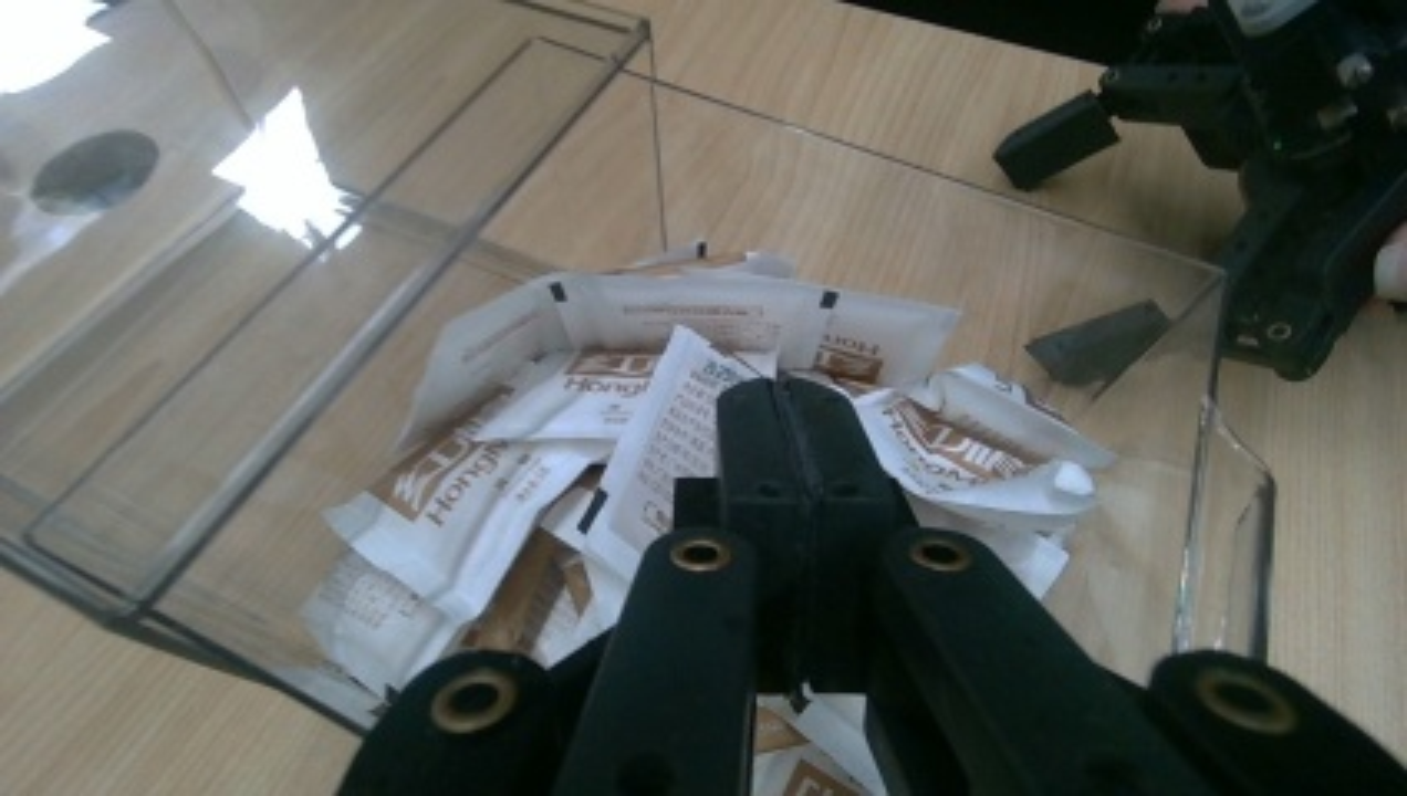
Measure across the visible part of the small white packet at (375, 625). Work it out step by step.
True size ≈ 2.3 cm
Opposite edges: (343, 666), (405, 588)
Size in the image = √((405 − 343)² + (666 − 588)²) = 100 px
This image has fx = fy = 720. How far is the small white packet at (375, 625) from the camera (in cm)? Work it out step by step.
Distance from the camera = focal length × true size ÷ size in the image = 720 × 2.3 ÷ 100 = 16.6 cm
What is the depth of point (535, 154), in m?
0.14
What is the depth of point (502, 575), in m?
0.15
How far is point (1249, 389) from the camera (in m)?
0.25
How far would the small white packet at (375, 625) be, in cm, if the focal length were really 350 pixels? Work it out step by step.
Distance from the camera = focal length × true size ÷ size in the image = 350 × 2.3 ÷ 100 = 8.0 cm
